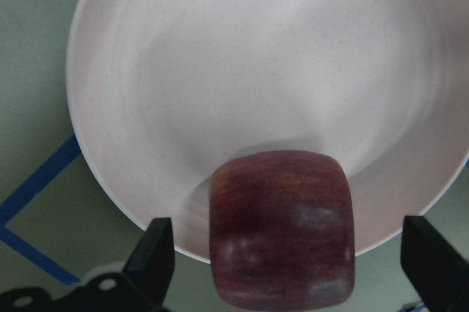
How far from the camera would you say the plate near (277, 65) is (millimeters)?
195 mm
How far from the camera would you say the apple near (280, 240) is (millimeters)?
151 mm
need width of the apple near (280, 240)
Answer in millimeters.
60 mm
